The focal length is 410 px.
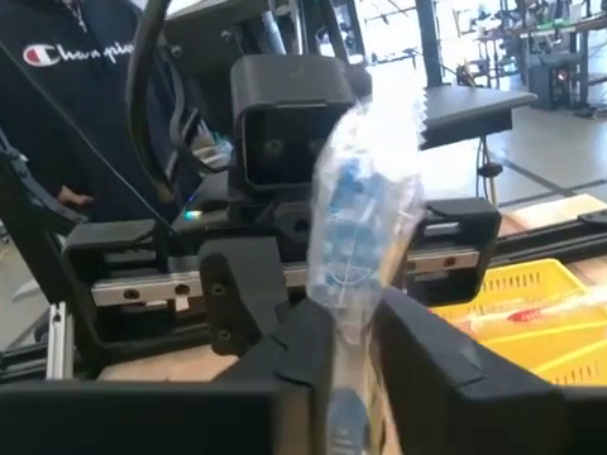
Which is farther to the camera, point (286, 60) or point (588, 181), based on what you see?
point (588, 181)

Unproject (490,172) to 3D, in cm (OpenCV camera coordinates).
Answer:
(50.1, -14.8, 108.0)

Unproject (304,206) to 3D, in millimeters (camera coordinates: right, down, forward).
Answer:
(1, -9, 181)

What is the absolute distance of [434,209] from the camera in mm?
182

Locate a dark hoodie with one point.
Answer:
(48, 76)

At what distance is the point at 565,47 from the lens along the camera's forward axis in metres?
3.82

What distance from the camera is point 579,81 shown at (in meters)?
3.77

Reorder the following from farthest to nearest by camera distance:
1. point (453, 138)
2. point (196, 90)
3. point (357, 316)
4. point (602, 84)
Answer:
1. point (602, 84)
2. point (453, 138)
3. point (196, 90)
4. point (357, 316)

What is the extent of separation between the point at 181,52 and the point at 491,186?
113.0 centimetres

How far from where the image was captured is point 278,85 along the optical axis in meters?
0.16

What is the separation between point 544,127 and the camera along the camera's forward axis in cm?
382.7

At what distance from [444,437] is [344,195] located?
0.160 ft

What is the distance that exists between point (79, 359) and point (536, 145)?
12.364ft

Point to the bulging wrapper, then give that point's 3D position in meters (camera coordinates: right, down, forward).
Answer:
(363,190), at (0.013, -0.008, 0.086)

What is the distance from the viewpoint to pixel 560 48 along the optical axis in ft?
12.58

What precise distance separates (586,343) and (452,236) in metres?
0.23

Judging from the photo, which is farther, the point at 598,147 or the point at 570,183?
the point at 598,147

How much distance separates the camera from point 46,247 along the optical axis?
49.7cm

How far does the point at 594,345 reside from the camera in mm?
304
